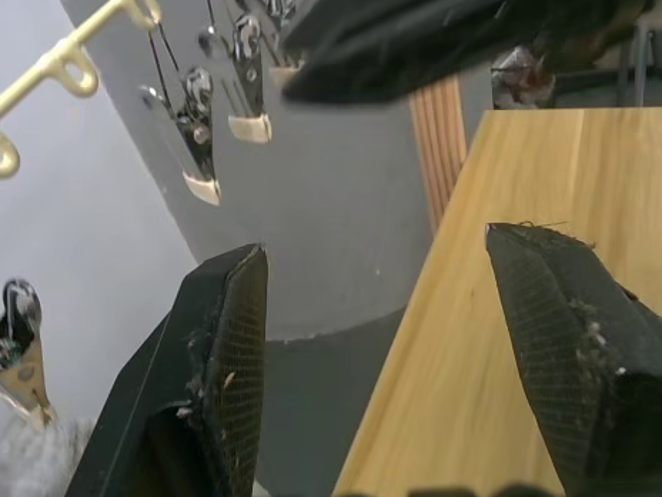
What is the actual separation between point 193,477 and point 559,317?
50 mm

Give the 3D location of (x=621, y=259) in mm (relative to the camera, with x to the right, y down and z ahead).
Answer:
(202, 7, 386)

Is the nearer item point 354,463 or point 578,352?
point 578,352

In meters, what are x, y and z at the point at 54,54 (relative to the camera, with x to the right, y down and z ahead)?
(-0.091, -0.064, 0.184)

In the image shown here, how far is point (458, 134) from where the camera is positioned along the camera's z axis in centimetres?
50.1

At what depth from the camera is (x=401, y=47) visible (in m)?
0.13

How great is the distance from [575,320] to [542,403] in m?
0.02

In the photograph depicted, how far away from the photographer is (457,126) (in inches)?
19.49

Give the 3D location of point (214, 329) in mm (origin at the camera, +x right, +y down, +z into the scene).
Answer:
(-15, 10, 74)

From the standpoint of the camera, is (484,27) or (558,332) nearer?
(558,332)

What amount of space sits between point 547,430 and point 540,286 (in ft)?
0.07

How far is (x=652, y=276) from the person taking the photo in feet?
1.21

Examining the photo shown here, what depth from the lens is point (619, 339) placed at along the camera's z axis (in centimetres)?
6.7

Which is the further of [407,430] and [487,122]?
[487,122]

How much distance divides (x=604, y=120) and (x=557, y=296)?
0.51m

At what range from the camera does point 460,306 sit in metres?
0.39

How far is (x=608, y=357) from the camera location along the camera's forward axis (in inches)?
2.57

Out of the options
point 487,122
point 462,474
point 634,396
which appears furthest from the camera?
point 487,122

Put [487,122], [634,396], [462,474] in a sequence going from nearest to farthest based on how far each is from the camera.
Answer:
[634,396] → [462,474] → [487,122]

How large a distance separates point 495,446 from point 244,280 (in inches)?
10.51

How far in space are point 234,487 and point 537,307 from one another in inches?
1.92

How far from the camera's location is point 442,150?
0.51m

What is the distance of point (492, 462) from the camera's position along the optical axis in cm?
30.5
